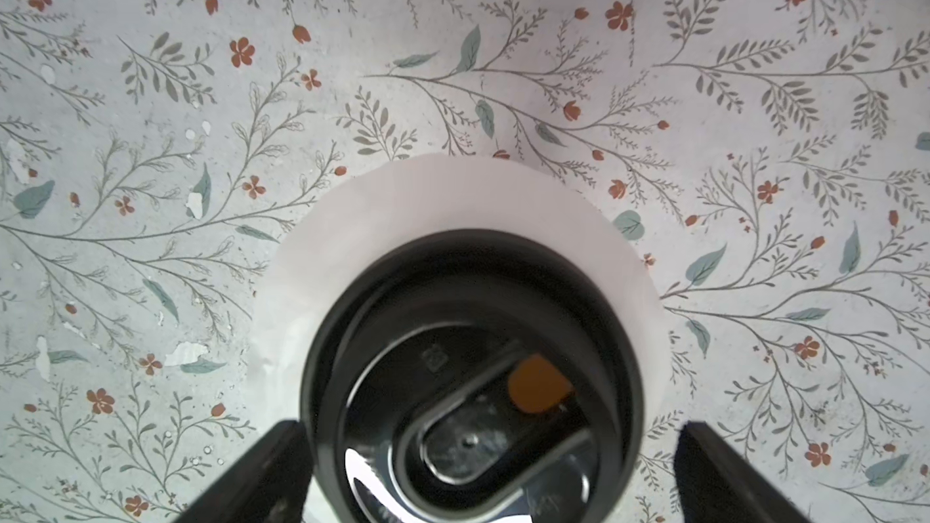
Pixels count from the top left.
In its own camera frame, must the tool tip rise or drop to point straight at the black round lid at pixel (468, 481)?
down
Find the distance between the black round lid at pixel (468, 481) and the camera. (Unit: inches) Roughly is fine. Leave out the unit.
4
